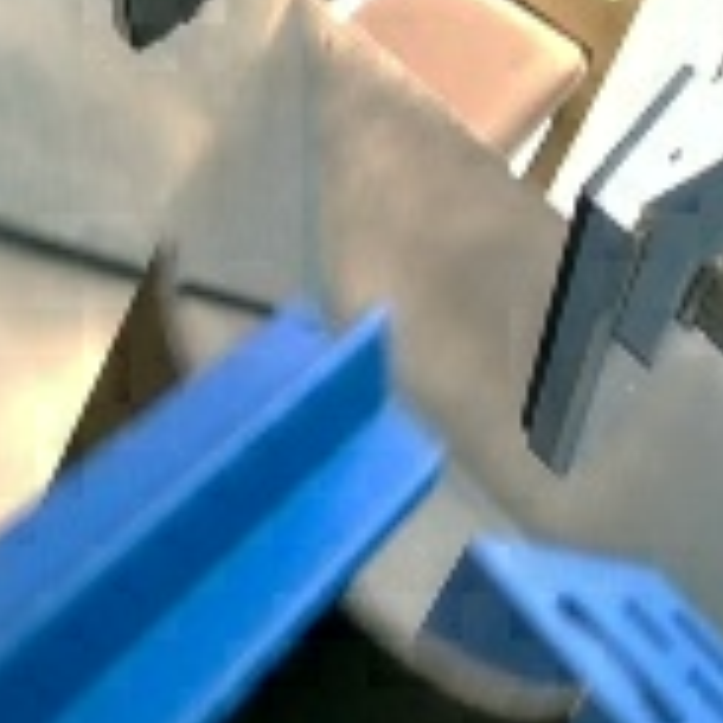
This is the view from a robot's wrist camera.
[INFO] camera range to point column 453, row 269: 25.4 in
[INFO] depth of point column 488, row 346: 24.8 in
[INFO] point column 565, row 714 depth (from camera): 6.9 in
